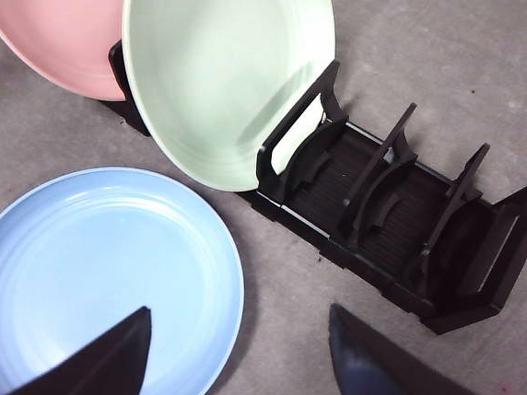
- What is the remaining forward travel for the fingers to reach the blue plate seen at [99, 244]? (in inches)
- About 7.6 inches.
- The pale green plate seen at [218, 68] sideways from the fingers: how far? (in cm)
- It's 1.6 centimeters to the left.
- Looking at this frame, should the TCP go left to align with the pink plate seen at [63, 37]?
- Yes
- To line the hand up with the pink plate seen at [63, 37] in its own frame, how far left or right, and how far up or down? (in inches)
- The sideways and vertical offset from the gripper's axis to the pink plate seen at [63, 37] is 5.5 inches to the left and 3.4 inches up.
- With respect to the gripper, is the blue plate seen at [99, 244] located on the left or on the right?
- Left.
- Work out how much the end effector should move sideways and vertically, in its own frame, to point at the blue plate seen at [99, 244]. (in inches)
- It's 4.3 inches to the left and 2.5 inches down in the gripper's frame.
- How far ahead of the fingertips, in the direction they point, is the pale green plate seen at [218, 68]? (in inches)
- Close to 9.0 inches.
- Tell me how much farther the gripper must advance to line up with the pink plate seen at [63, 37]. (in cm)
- 25.5 centimeters in the pointing direction.
